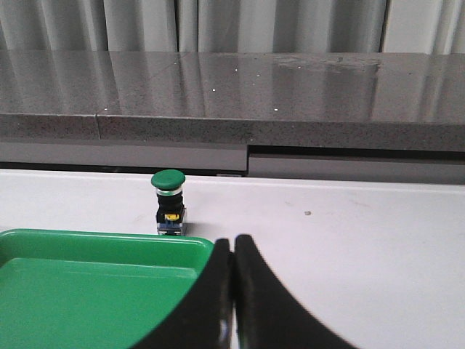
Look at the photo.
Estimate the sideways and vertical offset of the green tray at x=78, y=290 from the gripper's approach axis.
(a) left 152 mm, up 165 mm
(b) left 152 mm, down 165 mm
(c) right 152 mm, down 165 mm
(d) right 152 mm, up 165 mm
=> b
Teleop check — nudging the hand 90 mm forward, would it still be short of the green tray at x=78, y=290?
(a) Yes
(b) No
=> a
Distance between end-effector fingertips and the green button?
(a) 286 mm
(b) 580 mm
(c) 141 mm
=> a
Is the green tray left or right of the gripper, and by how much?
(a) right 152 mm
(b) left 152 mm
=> b
